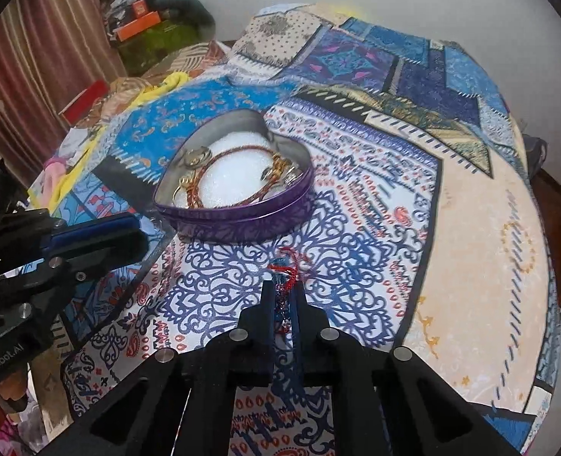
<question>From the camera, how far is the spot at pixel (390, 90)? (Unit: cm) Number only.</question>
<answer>32.3</answer>
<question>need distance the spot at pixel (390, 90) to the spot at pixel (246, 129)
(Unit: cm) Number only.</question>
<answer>30.8</answer>
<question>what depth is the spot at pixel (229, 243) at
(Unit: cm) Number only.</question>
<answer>14.4</answer>
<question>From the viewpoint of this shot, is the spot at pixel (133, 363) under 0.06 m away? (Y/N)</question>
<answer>N</answer>
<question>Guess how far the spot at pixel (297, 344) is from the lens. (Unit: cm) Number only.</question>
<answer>7.6</answer>
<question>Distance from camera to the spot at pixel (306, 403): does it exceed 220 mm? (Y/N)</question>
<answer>N</answer>
